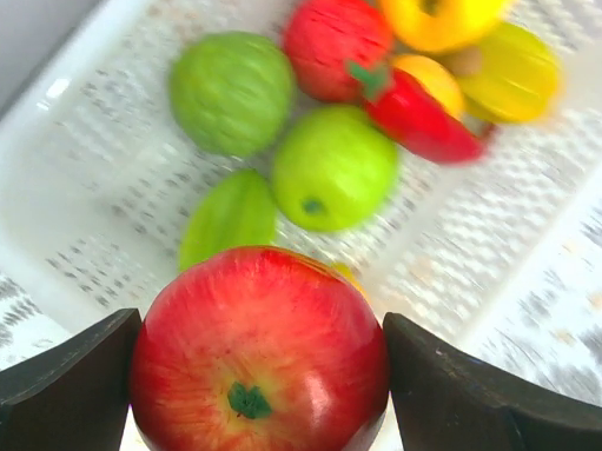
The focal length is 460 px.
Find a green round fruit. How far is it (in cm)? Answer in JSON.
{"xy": [231, 80], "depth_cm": 25.4}
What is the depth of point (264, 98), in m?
0.26
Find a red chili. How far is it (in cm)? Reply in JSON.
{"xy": [404, 110], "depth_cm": 24.8}
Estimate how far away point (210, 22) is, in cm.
31.2
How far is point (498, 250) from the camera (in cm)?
27.5
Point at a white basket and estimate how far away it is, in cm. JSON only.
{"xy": [87, 183], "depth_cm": 30.2}
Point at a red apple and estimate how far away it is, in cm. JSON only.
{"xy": [259, 371], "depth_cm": 10.7}
